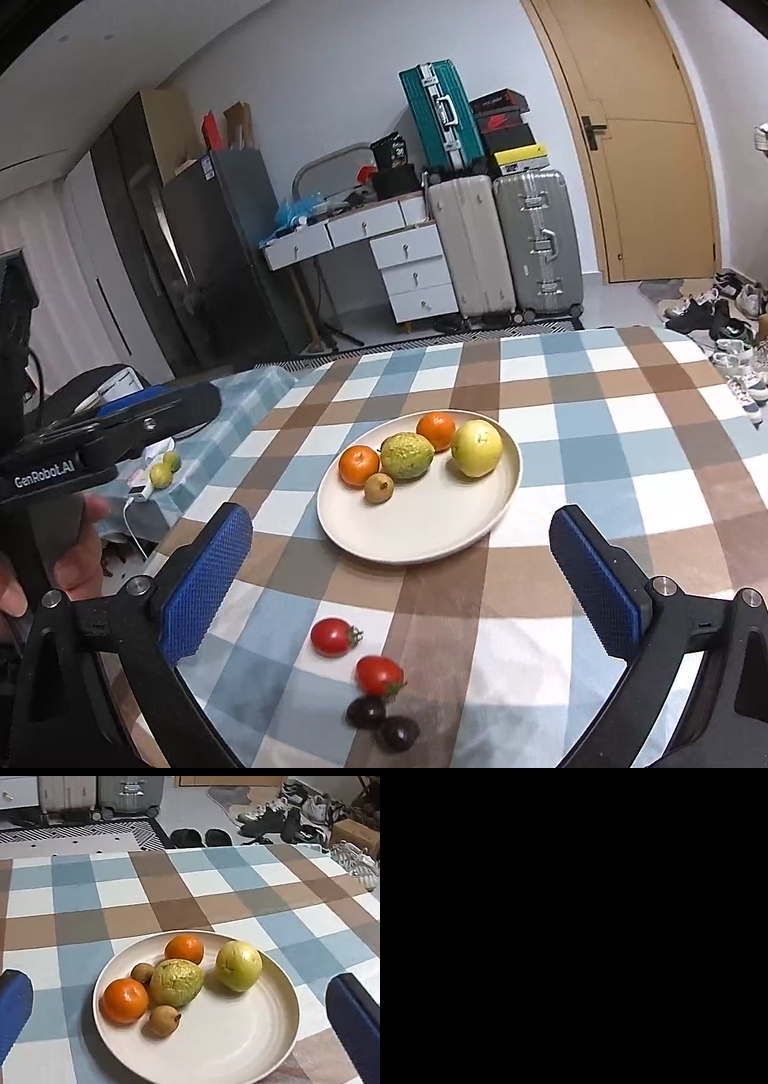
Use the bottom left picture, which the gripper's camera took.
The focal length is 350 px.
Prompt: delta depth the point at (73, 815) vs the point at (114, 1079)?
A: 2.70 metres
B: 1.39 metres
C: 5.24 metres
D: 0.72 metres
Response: B: 1.39 metres

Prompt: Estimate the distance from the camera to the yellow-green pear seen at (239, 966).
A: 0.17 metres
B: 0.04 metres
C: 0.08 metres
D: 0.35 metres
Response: D: 0.35 metres

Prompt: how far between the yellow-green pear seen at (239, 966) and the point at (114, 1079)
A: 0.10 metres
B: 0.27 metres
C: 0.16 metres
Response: C: 0.16 metres

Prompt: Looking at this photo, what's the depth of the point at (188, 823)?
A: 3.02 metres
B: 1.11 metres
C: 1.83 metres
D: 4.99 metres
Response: C: 1.83 metres

